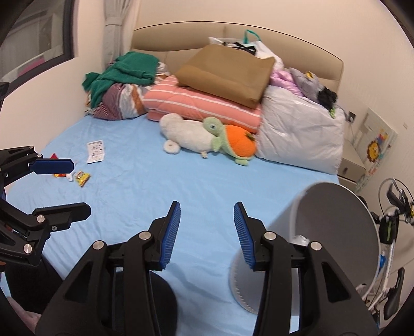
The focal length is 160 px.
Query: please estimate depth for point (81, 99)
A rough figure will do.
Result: around 33in
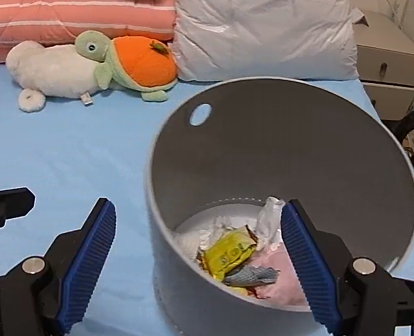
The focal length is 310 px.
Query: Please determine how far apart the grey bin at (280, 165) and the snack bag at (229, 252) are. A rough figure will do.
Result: around 5in
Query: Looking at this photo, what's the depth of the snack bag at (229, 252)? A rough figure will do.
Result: around 15in
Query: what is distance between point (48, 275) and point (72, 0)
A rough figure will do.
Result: around 31in
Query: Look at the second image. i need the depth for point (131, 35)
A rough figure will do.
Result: around 27in
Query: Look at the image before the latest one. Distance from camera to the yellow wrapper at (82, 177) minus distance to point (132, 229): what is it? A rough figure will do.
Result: around 3in
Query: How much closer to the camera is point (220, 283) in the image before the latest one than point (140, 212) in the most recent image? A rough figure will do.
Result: 7in
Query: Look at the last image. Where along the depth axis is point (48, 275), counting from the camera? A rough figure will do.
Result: around 3in
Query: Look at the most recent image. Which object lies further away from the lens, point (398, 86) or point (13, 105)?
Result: point (398, 86)
